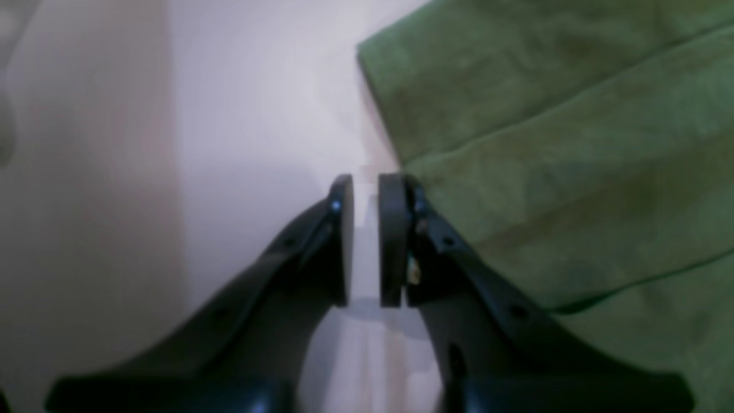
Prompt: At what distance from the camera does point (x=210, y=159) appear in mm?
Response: About 169 mm.

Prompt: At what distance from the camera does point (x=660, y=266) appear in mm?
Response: About 126 mm.

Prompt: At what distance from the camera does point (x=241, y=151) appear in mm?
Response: About 163 mm.

